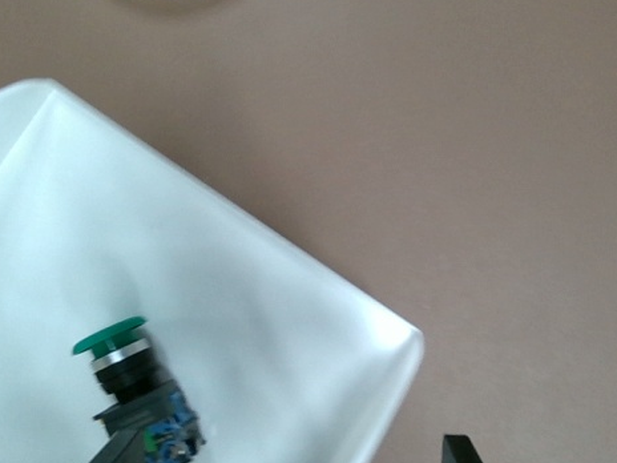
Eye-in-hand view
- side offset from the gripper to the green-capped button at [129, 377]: 89 millimetres left
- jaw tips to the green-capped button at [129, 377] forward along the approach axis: 91 millimetres
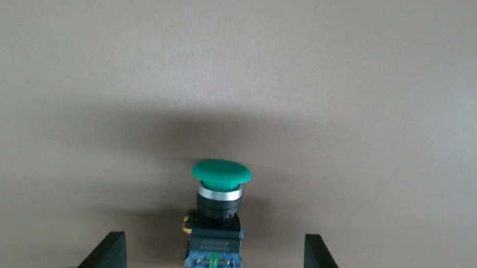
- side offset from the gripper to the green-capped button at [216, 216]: 2 millimetres left
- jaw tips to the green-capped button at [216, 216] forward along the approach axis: 28 millimetres
